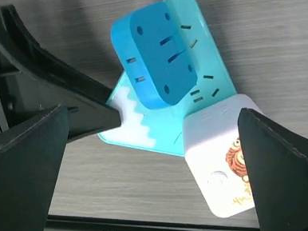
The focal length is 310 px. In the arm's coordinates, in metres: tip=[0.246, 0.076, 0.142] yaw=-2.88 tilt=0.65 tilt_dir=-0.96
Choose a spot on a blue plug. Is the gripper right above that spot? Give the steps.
Blue plug: at (161, 59)
Where the gripper would land: (176, 79)
Gap right in the picture ≈ -0.009 m
Gap up in the picture ≈ 0.013 m
Picture right, in the arm's axes = (cos(yaw), sin(yaw)) = (cos(-2.88), sin(-2.88)) = (-0.966, -0.259)
Picture up, in the arm's axes = (-sin(yaw), cos(yaw)) = (0.259, -0.966)
Move = gap right × picture right + gap up × picture up = -0.009 × (-0.966, -0.259) + 0.013 × (0.259, -0.966) = (0.012, -0.010) m
New position = tip + move = (0.246, 0.076) + (0.012, -0.010) = (0.258, 0.066) m
Distance to move = √(0.012² + (-0.010)²) = 0.016 m
Lined up (within 0.02 m)? 0.016 < 0.02, so yes
